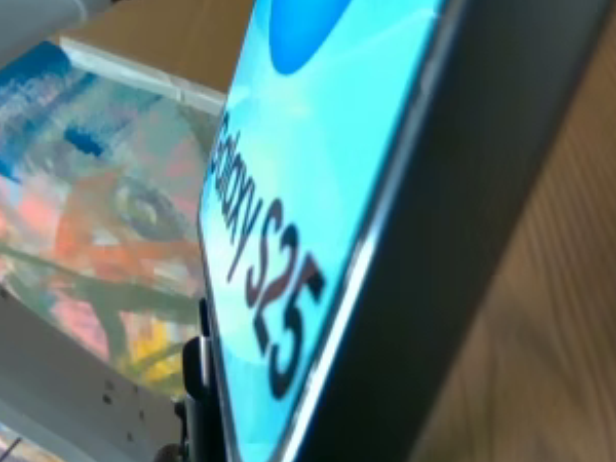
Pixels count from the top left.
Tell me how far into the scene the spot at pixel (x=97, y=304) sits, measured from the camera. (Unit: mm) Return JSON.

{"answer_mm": 1211}

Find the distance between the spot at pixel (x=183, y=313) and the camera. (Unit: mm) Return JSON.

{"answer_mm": 1231}

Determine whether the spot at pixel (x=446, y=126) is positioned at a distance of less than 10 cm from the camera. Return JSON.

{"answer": true}

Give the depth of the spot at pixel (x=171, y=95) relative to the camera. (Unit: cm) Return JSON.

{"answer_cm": 90.1}

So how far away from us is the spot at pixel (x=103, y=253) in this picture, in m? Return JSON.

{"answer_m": 1.117}

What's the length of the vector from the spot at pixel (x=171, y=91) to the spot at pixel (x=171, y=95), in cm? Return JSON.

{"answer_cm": 0.9}

